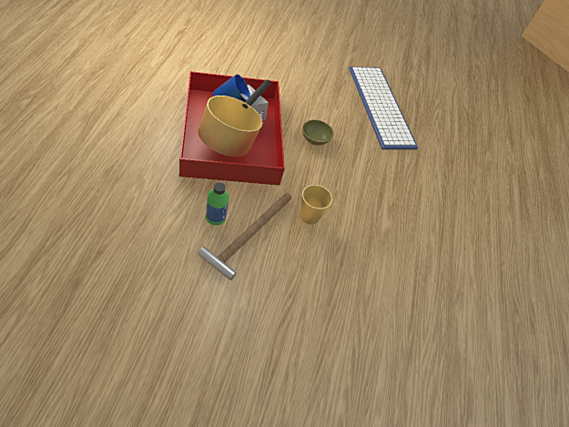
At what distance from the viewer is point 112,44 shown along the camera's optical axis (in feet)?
5.448

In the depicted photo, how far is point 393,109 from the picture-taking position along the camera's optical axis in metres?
1.709

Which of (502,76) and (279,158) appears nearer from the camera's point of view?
(279,158)

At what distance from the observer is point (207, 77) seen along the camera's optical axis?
155.4 cm

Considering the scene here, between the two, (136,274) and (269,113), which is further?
(269,113)

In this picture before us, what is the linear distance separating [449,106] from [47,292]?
1511mm

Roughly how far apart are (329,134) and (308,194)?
318 mm

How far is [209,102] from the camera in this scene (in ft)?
4.429

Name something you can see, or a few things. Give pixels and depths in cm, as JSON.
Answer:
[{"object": "bottle", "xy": [217, 205], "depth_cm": 120.4}, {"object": "cup", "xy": [315, 199], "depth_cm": 134.9}, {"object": "keyboard", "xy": [382, 108], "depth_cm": 170.1}]

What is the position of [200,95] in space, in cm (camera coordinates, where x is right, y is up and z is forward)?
(-28.6, 40.3, 158.0)

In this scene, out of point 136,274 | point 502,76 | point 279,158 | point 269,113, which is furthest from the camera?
point 502,76

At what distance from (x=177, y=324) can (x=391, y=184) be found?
31.66 inches

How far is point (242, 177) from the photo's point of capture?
137.1 cm

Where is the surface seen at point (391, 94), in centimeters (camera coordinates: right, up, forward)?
(39.3, 44.2, 176.3)

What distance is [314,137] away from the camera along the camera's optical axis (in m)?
1.558

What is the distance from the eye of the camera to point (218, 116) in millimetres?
1429

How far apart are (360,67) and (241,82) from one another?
1.859 ft

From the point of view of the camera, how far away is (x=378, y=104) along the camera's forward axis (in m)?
1.712
